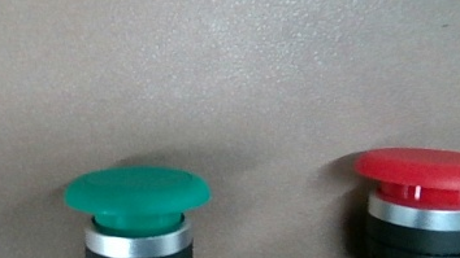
Query: Which object has less sideways clearance from the picture's left border, the green-capped button at <137, 202> or the red-capped button at <416, 176>?
Result: the green-capped button
Query: Suppose the red-capped button at <416, 176> is dragged straight away from the green-capped button at <137, 202>. Which way does it move in the camera's view, right or left?
Result: right
